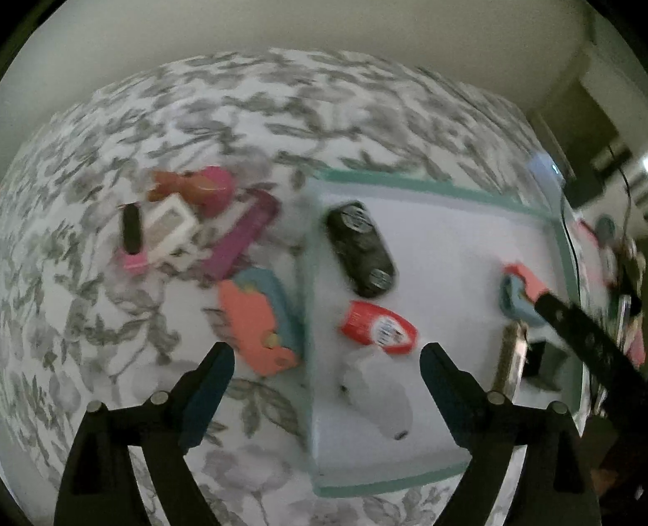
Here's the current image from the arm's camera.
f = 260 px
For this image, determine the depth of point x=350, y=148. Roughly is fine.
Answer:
23 cm
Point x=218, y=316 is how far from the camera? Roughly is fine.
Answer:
17 cm
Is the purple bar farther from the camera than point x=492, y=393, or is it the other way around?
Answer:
The purple bar
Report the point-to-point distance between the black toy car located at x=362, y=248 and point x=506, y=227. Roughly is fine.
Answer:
18 cm
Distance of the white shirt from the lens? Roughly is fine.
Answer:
Not in view
